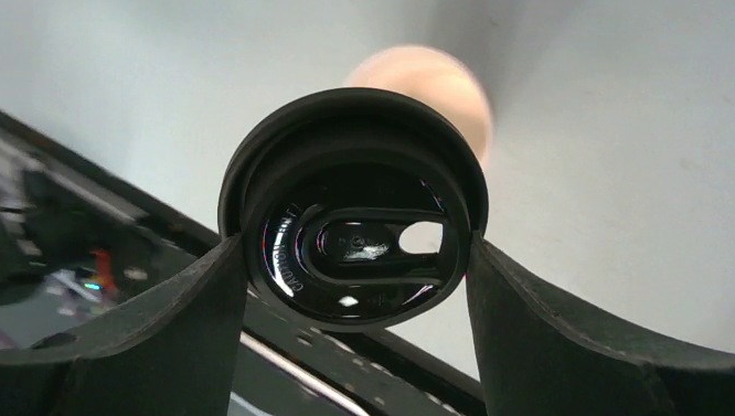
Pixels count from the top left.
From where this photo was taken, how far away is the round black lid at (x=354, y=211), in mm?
approx. 138 mm
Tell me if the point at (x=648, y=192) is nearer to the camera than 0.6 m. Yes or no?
yes
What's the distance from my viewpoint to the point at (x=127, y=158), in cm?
approx. 46.4 cm
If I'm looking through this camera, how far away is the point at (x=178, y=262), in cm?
approx. 46.4 cm
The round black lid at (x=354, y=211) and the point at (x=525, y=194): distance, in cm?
approx. 21.9 cm
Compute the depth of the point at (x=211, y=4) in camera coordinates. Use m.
approx. 0.384 m
